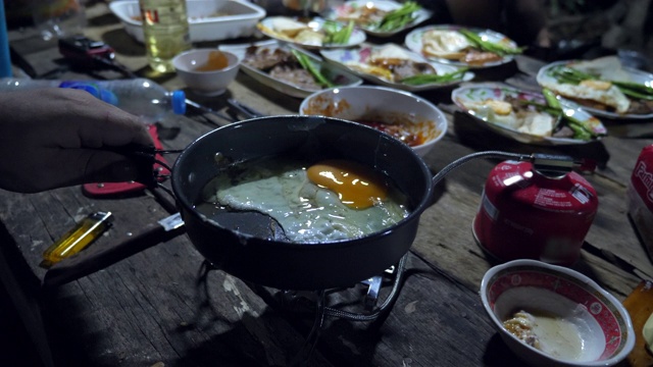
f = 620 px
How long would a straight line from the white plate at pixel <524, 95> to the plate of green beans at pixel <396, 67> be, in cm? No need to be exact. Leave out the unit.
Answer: 17
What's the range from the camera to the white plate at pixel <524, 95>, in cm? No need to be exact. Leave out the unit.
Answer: 75
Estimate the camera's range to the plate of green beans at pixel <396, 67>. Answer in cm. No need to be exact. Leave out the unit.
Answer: 81
